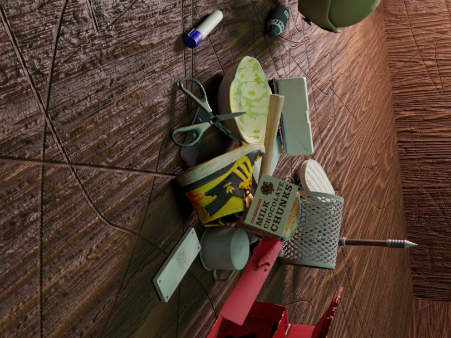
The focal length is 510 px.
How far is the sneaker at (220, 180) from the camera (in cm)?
96.4
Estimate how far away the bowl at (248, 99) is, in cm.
108.6
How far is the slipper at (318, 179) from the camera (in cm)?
154.5
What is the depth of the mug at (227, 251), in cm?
98.8
